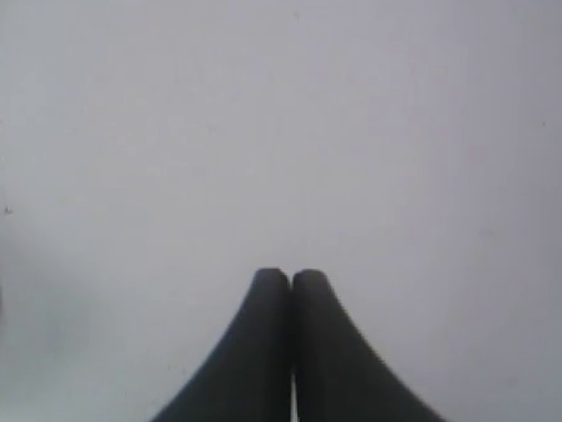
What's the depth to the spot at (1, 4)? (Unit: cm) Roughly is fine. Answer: About 25 cm
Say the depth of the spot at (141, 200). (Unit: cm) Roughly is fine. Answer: About 27 cm
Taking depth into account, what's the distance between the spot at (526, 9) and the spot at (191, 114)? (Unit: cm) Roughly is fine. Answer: About 14 cm
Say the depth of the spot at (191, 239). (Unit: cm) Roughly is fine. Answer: About 27 cm
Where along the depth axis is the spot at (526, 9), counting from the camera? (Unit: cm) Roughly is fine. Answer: About 24 cm
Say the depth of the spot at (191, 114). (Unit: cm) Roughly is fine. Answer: About 26 cm
